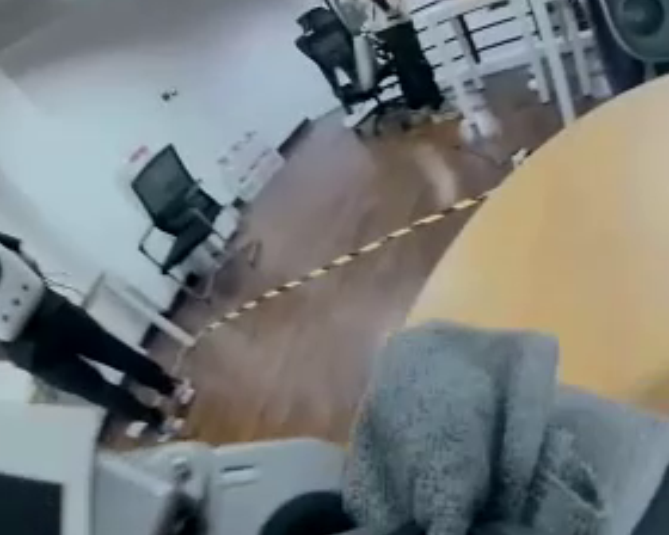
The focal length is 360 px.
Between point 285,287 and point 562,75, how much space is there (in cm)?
191.2

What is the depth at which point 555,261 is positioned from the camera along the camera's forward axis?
206 millimetres

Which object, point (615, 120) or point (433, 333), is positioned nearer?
point (433, 333)

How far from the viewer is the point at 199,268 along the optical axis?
10.738ft

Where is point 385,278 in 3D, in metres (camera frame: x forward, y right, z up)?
(1.722, 0.240, -0.048)

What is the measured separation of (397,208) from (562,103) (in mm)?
1060

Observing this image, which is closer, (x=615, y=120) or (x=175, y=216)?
(x=615, y=120)

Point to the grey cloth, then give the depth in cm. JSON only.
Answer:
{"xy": [457, 404], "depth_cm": 10.4}

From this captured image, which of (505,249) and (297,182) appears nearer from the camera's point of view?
(505,249)

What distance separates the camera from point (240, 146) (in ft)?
13.237

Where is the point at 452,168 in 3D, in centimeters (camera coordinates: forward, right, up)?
(209.2, 67.7, 61.6)

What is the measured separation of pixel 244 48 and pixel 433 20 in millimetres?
2649

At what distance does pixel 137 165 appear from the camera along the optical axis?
318.9cm

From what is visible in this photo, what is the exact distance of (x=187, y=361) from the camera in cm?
249.0

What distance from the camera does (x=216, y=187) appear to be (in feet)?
12.428

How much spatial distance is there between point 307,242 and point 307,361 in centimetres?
104.3

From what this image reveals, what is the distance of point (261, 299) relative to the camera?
7.722 feet

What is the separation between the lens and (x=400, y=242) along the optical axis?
185.5 centimetres
